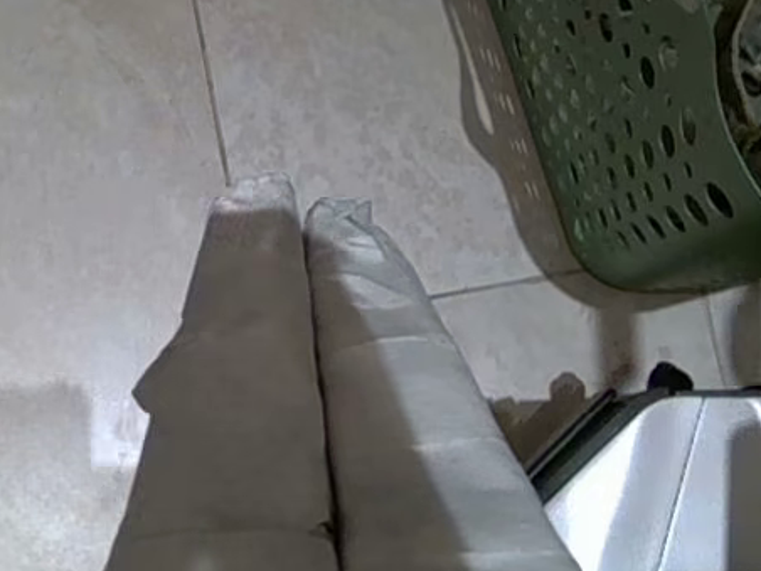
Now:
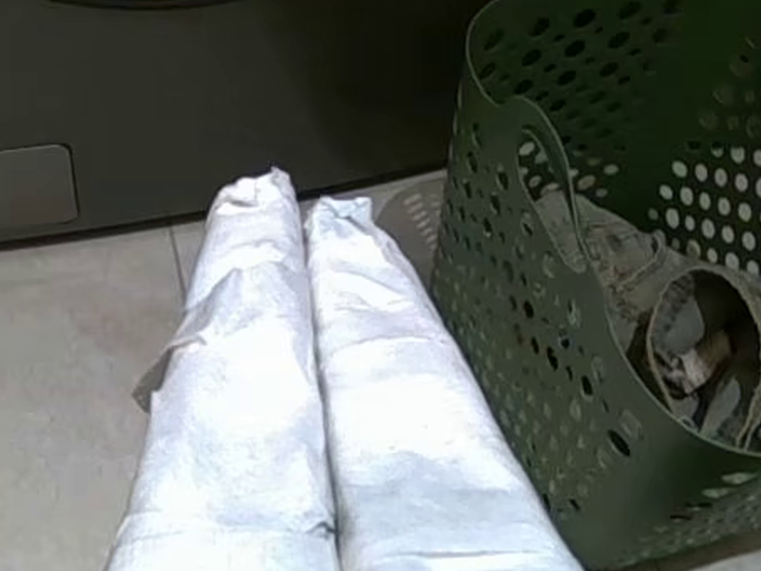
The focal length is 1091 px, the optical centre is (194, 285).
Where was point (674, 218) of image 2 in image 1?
out of view
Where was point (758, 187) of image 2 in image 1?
out of view
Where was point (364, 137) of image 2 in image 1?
out of view
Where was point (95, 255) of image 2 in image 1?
out of view
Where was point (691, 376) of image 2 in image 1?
out of view
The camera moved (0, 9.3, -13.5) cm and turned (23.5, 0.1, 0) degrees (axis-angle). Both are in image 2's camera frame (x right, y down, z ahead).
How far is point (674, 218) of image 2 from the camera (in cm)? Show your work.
Same point in image 1: out of view, so can't triangulate
Depth by eye ~ 97.8 cm
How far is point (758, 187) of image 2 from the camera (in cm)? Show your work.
Same point in image 1: out of view, so can't triangulate
Depth by eye ~ 87.3 cm
